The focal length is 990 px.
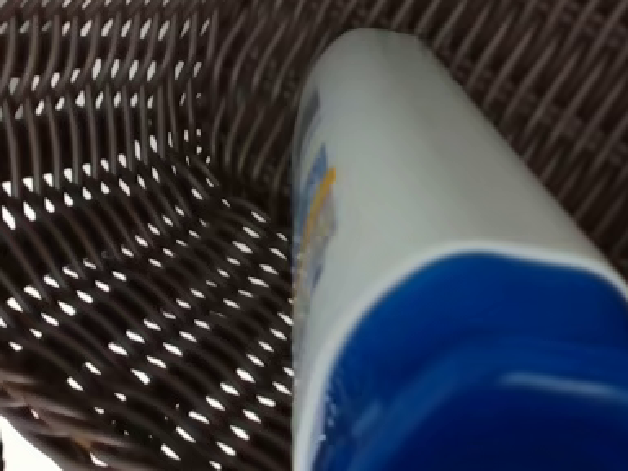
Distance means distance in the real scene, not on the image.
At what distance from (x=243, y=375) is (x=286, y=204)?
0.182 feet

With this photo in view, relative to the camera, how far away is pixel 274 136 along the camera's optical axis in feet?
0.84

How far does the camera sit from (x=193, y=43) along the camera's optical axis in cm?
24.4

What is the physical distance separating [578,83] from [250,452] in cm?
10.9

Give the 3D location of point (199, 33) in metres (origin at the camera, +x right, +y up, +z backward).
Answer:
(-0.028, 0.050, -0.244)

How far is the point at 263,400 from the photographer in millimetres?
216

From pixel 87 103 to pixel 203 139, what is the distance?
39 mm

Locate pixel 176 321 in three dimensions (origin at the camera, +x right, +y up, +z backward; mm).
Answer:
(-31, -19, -222)

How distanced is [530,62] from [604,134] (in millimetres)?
23

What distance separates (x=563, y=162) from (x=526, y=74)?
22mm

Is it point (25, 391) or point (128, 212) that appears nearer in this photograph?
point (25, 391)

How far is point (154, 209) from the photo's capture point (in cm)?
24.1

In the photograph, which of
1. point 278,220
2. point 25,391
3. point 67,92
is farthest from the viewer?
point 278,220

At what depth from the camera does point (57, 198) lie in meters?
0.22

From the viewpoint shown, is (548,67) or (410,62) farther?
(548,67)

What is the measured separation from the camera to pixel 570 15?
0.736 feet

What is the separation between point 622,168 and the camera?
229mm

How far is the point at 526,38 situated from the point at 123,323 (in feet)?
0.36

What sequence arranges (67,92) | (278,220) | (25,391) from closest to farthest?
1. (25,391)
2. (67,92)
3. (278,220)

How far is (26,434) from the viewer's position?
19.9cm

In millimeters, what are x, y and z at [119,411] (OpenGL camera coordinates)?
(-39, -35, -199)

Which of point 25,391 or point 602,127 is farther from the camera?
point 602,127

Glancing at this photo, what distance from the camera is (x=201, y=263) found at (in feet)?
0.78
